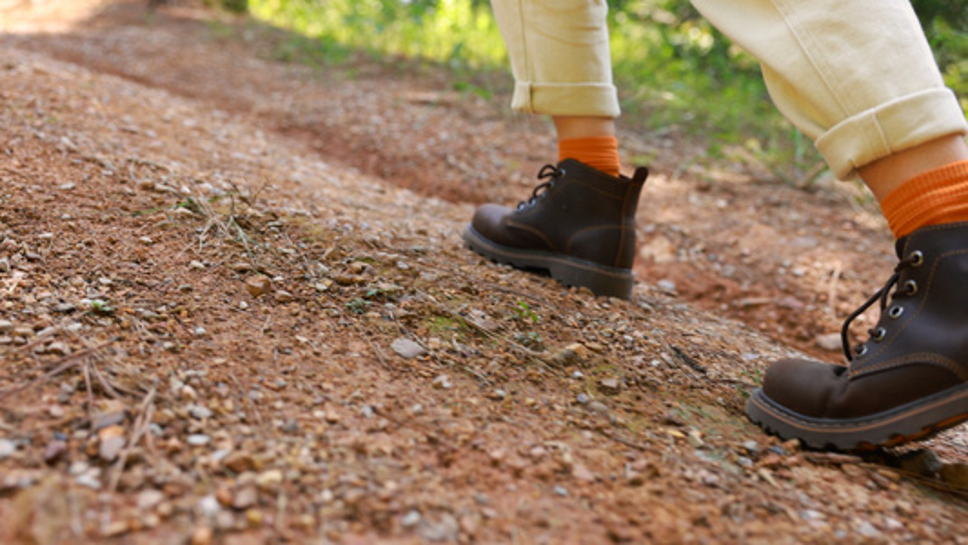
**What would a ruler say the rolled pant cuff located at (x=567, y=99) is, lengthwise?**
0.15 meters

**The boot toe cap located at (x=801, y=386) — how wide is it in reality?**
0.08 meters

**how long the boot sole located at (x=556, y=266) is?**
0.27 meters

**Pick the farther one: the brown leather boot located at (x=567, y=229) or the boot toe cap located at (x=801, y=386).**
the brown leather boot

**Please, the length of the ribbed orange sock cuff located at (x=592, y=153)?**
0.10 meters

